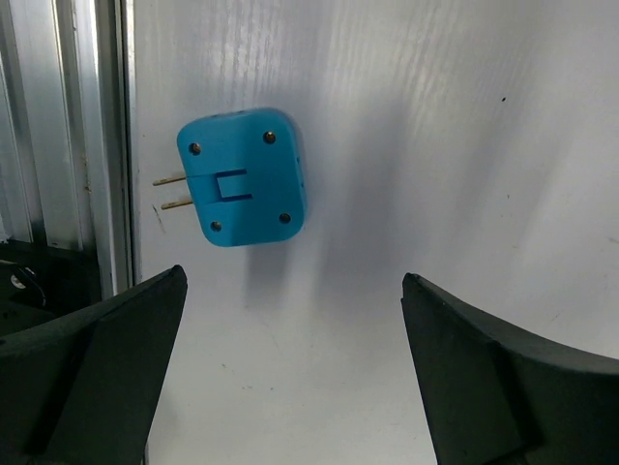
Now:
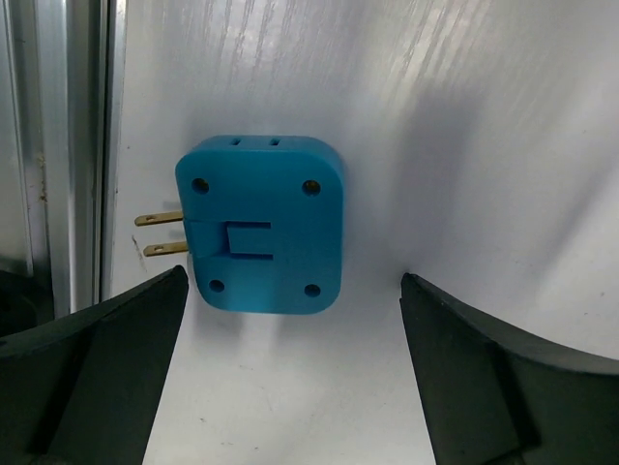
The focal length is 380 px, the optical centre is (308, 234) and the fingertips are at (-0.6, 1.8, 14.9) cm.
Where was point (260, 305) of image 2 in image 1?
[249, 238]
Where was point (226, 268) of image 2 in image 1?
[221, 211]
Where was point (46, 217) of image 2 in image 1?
[90, 203]
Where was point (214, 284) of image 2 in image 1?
[213, 225]
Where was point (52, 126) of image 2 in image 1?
[91, 130]
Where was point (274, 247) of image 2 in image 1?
[251, 188]
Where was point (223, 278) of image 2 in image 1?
[219, 219]
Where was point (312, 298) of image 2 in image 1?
[285, 225]
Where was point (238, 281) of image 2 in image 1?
[230, 220]
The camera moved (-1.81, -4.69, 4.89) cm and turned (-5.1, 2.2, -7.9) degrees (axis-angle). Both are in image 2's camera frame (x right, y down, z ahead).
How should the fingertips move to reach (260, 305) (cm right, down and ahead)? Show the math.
In image 1: (249, 238)
Lens distortion: small
Without the rotation = (249, 238) rotated by (5.1, -2.2, 7.9) degrees = (236, 195)
Parallax in y = 195 - 305 = -110 px
Pixels from centre = 195 - 234 = -39 px
Depth = (focal length · move down - pixels from centre · move ahead) / parallax = (380 · (-4.69) - (-39) · 4.89) / (-110) = (-1782.2 - (-190.71)) / (-110) = -1591.49 / (-110) = 14.5 cm
Right of the camera = (x - centre x) · depth / focal length = (260 - 308) · 14.5 / 380 = -1.8 cm
Down from the camera = (y - centre y) · depth / focal length = (305 - 234) · 14.5 / 380 = 2.7 cm
Offset = (right, down, depth) - fingertips = (-1.8, 2.7, 14.5) - (-0.6, 1.8, 14.9) = (-1.2, 0.9, -0.4) cm
Between the fingers? yes
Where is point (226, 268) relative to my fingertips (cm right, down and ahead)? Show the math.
In image 1: (221, 211)
Lens distortion: small
Without the rotation = (221, 211) rotated by (5.1, -2.2, 7.9) degrees = (211, 163)
Parallax in y = 163 - 268 = -105 px
Pixels from centre = 163 - 234 = -71 px
Depth = (focal length · move down - pixels from centre · move ahead) / parallax = (380 · (-4.69) - (-71) · 4.89) / (-105) = (-1782.2 - (-347.19)) / (-105) = -1435.01 / (-105) = 13.7 cm
Right of the camera = (x - centre x) · depth / focal length = (226 - 308) · 13.7 / 380 = -3.0 cm
Down from the camera = (y - centre y) · depth / focal length = (268 - 234) · 13.7 / 380 = 1.2 cm
Offset = (right, down, depth) - fingertips = (-3.0, 1.2, 13.7) - (-0.6, 1.8, 14.9) = (-2.4, -0.6, -1.2) cm
Between the fingers? maybe
